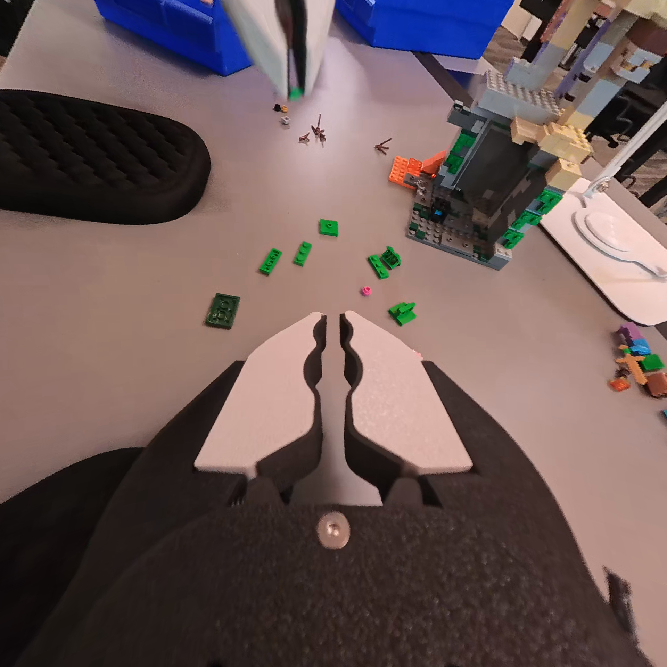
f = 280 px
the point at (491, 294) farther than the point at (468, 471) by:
19.0 centimetres.
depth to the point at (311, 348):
10.1 centimetres.
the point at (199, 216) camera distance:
22.9 centimetres.
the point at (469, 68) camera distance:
55.0 centimetres.
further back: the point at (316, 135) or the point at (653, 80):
The point at (653, 80).
